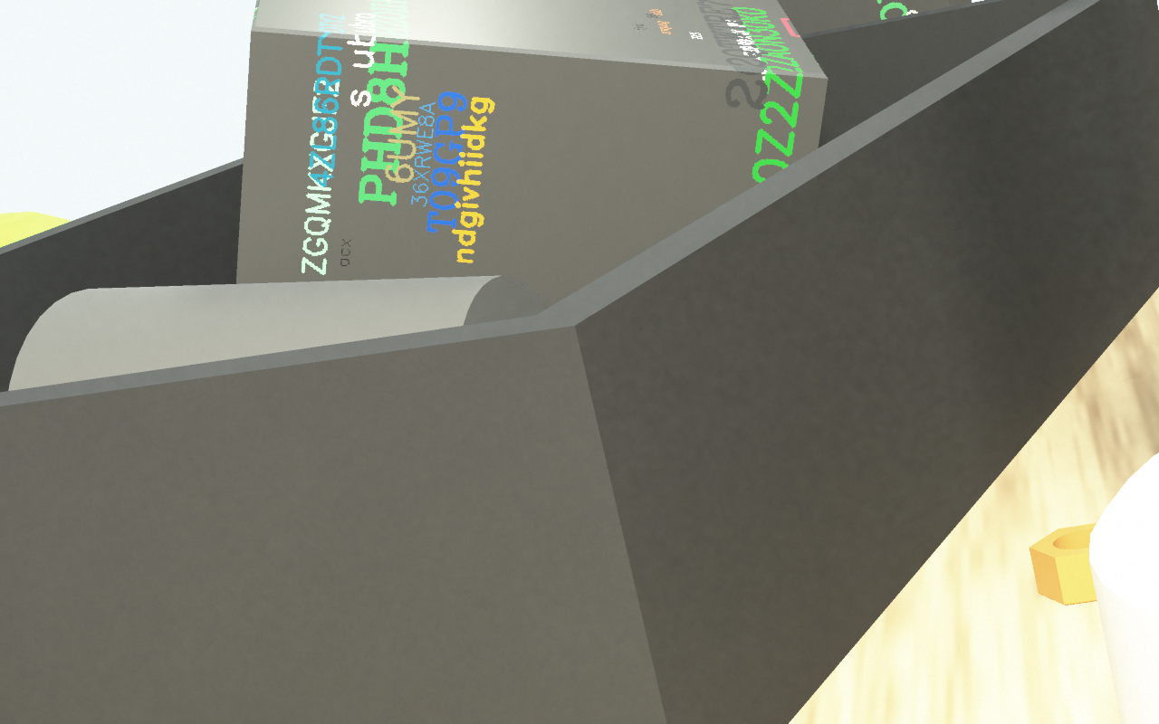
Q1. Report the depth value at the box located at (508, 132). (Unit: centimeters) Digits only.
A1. 52.9

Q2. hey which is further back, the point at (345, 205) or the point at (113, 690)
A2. point at (345, 205)

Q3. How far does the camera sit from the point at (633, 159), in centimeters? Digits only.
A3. 53.4

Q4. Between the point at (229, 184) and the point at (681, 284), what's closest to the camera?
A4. point at (681, 284)

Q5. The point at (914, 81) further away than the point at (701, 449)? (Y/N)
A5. Y.

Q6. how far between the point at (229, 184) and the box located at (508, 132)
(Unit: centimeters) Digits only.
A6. 20.0

